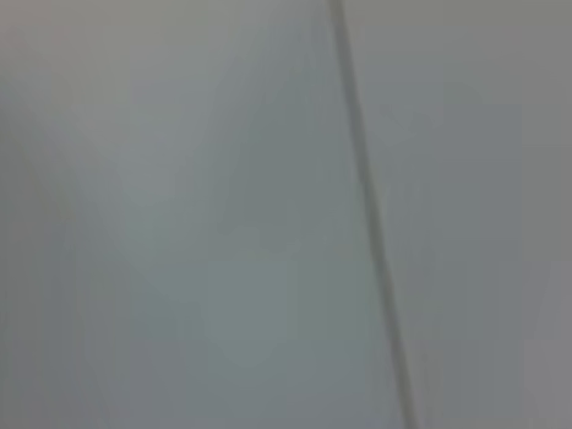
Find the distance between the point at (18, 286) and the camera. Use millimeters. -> 643
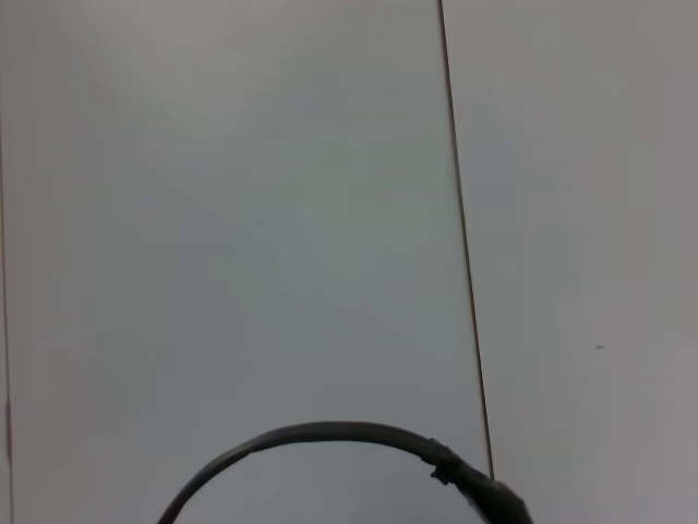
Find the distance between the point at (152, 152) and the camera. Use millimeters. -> 513
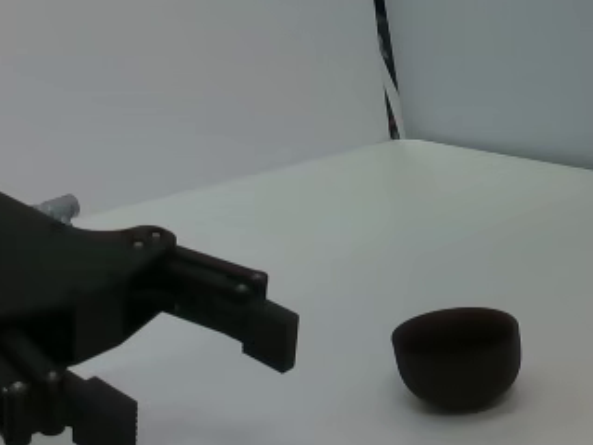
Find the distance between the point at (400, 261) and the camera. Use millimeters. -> 645
